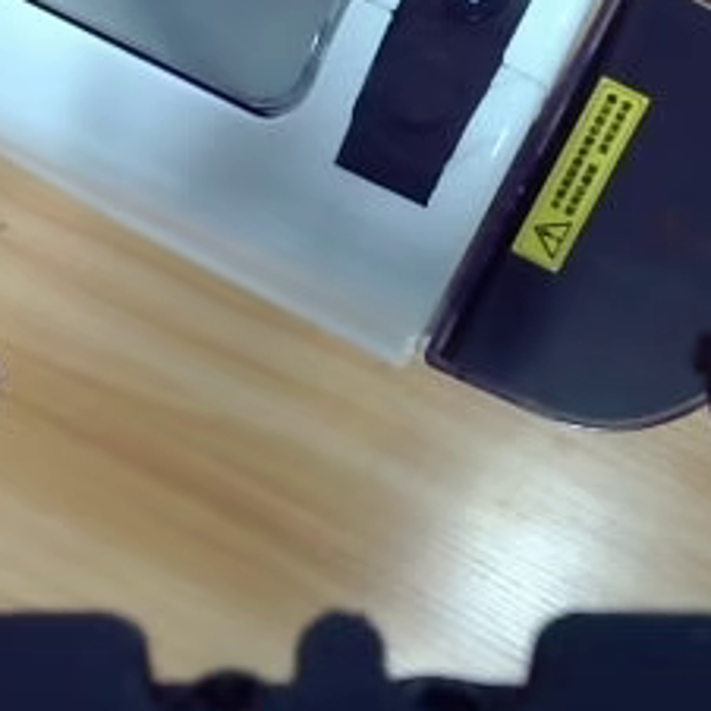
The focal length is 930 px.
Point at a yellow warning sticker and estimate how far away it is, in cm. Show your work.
Pixel: (618, 108)
Edge pixels: (534, 263), (627, 88)
Apparent size = sqrt((627 - 534)^2 + (263 - 88)^2) = 198 px
Actual size ≈ 4.5 cm
Distance = focal length * actual size / apparent size = 930 * 4.5 / 198 = 21.1 cm
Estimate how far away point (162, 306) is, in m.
0.399
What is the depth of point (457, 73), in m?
0.168
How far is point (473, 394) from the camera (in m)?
0.391
